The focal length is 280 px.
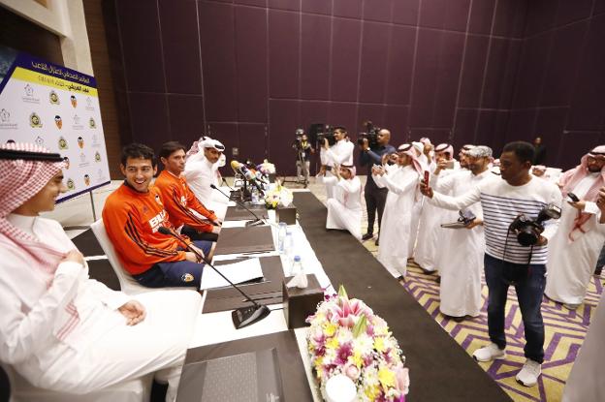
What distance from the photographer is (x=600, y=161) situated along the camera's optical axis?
8.84 feet

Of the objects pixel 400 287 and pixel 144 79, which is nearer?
pixel 400 287

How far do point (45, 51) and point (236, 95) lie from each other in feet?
13.8

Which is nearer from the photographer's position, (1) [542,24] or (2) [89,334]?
(2) [89,334]

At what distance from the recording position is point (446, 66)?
9281mm

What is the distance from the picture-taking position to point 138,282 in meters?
2.08

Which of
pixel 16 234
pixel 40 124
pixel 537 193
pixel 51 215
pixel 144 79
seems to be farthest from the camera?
pixel 144 79

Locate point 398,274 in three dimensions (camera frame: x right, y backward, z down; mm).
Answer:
(1188, -3436, 917)

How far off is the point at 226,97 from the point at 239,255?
24.2ft

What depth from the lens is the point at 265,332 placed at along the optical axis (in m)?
1.29

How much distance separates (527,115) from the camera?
30.0ft

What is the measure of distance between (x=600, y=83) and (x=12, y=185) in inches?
437

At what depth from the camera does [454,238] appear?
276 centimetres

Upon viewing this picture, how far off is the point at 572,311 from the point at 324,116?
7535mm

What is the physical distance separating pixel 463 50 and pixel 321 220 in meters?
9.36

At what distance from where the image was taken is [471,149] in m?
2.90

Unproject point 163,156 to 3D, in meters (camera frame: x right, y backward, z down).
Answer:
(-1.42, -2.83, -0.46)

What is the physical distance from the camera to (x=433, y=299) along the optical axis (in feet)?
10.0

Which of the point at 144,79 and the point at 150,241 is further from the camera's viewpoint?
the point at 144,79

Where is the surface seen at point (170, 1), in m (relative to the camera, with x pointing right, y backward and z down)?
(-3.51, -7.33, -5.30)

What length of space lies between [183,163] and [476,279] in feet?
10.4

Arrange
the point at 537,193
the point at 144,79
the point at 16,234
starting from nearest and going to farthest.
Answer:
the point at 16,234, the point at 537,193, the point at 144,79

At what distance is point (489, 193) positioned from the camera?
2.02 meters
